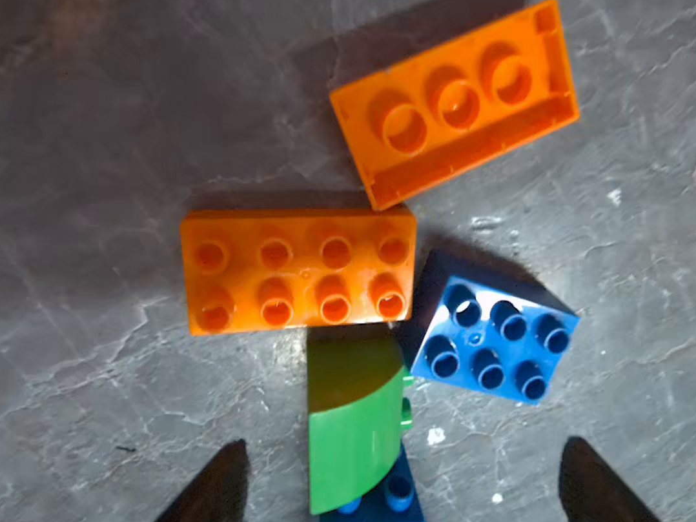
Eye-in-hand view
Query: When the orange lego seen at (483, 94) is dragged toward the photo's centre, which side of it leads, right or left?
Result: left
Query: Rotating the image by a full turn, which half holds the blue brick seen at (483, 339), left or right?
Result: right
